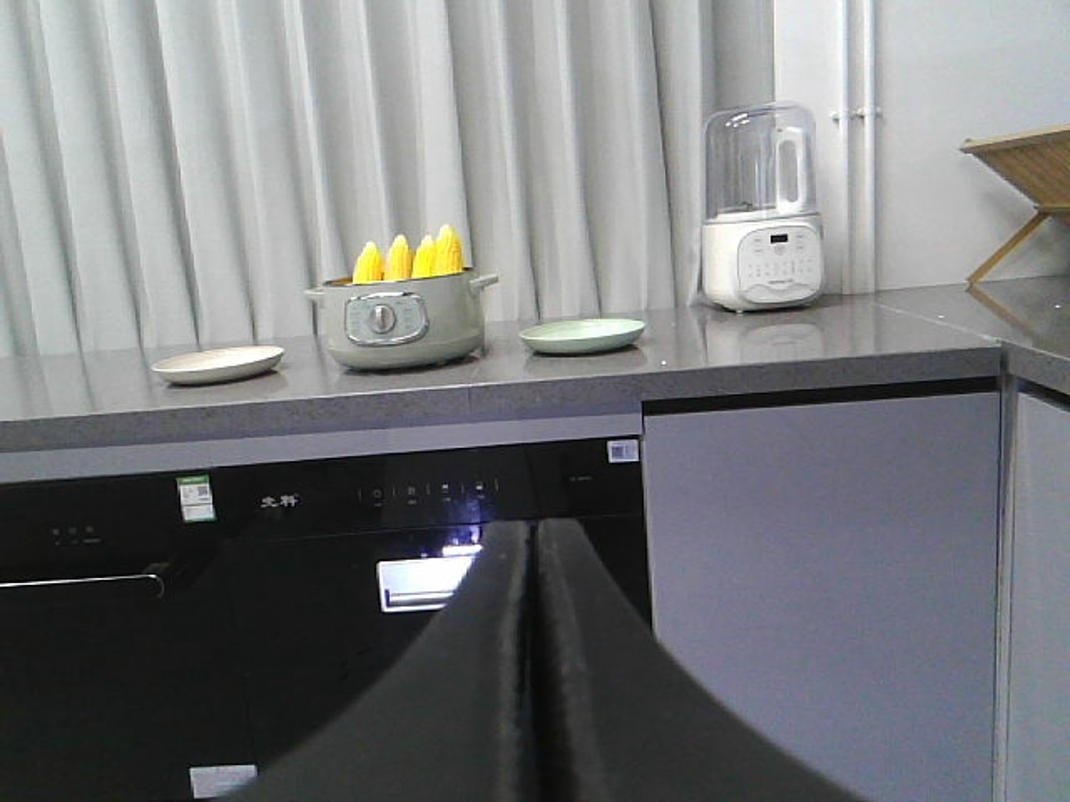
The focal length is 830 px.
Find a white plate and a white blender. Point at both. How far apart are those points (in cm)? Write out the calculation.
White plate: pixel (221, 363), depth ~ 137.6 cm
White blender: pixel (763, 263), depth ~ 141.9 cm
Offset across the image ~ 91.9 cm
Depth offset = 141.9 - 137.6 = 4.3 cm
Total distance = sqrt(offset across the image**2 + depth offset**2) = sqrt(91.9**2 + 4.3**2) = 92.0 cm
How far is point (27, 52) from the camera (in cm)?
169.0
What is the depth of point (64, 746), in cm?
123.7
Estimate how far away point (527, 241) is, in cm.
167.7
